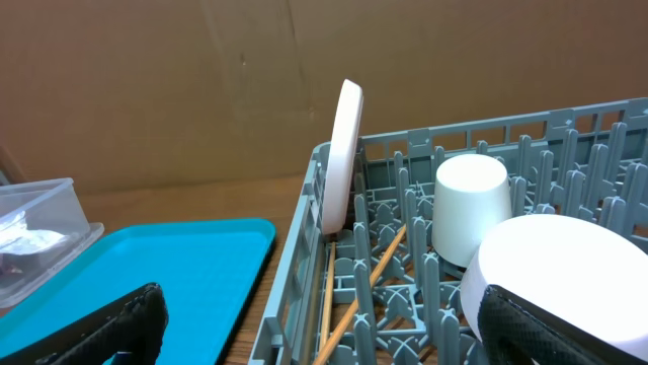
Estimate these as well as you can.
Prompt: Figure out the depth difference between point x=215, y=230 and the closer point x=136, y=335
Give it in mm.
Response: around 423 millimeters

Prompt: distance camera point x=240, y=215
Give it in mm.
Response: around 547 millimeters

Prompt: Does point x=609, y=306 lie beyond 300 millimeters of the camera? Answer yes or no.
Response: no

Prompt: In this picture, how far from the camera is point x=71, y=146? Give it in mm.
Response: around 743 millimeters

